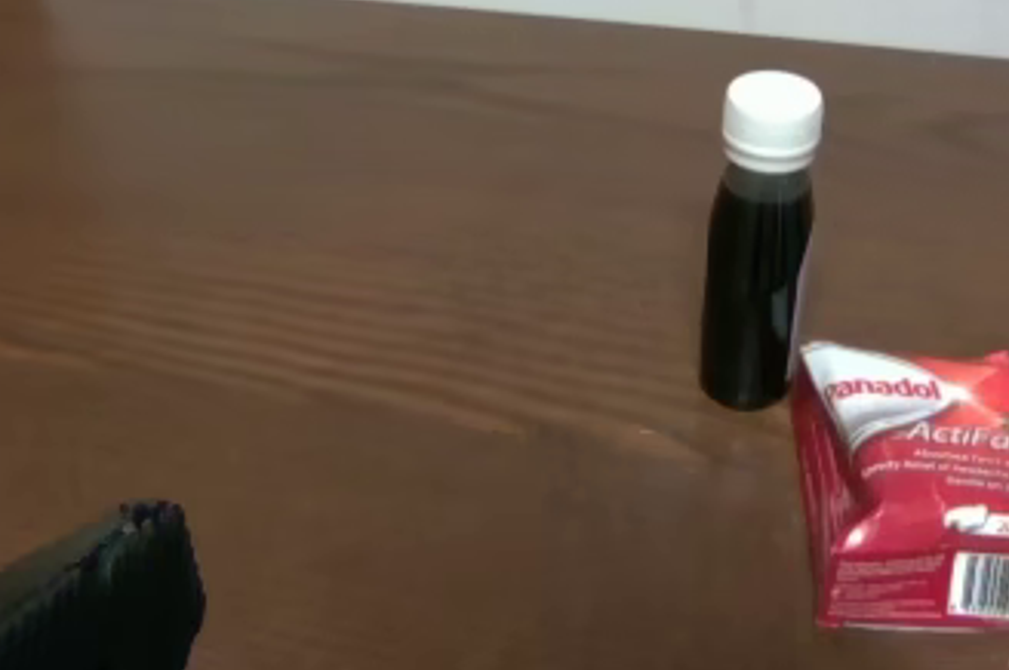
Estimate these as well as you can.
Q1. Does the white cap measure less than 1.8 inches from side to side? Yes or no?
A1. yes

Q2. What distance separates the white cap from the camera?
A2. 11.7 inches

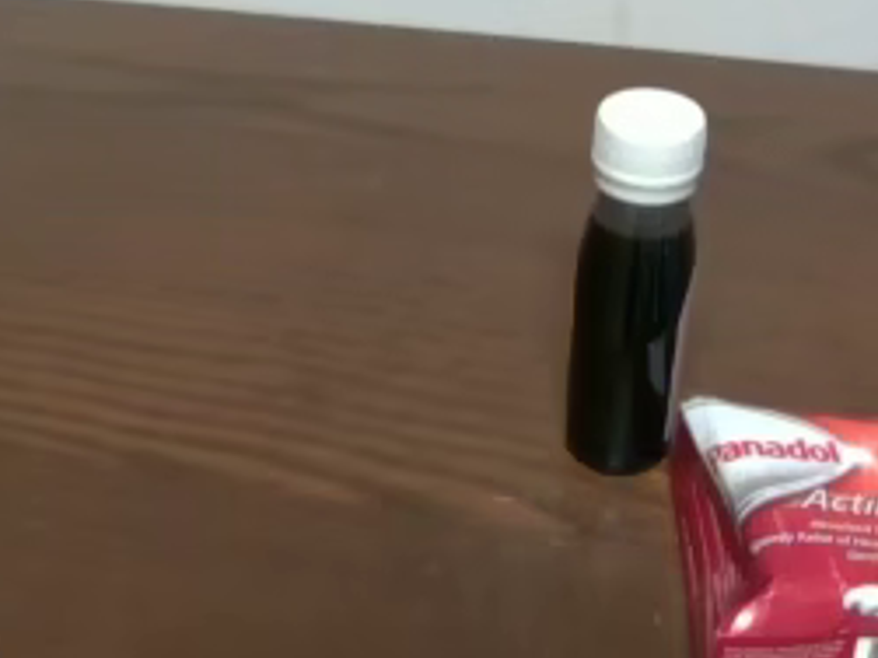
Q3. What distance separates the white cap from the camera?
A3. 11.9 inches

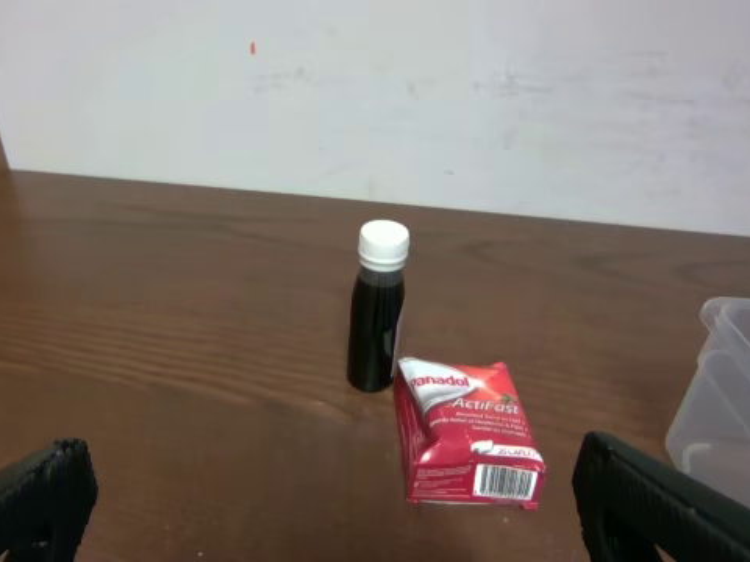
Q4. What distance separates the white cap from the camera?
A4. 11.7 inches

